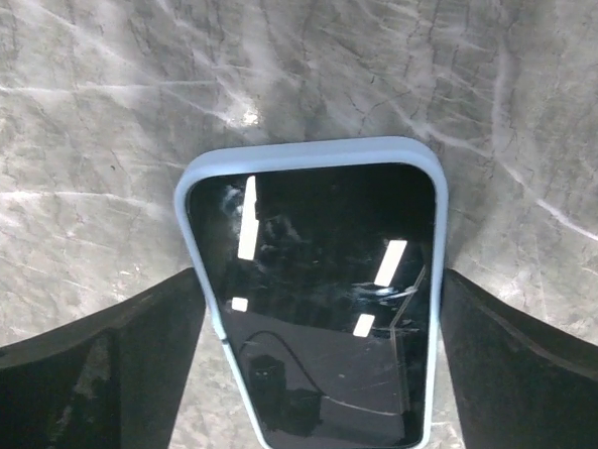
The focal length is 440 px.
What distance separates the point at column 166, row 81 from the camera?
115 mm
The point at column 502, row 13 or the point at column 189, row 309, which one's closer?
the point at column 502, row 13
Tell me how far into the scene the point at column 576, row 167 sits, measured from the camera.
119 mm
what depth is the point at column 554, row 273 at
143 mm
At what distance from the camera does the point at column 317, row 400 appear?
170 mm
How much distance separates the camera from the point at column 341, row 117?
117 mm
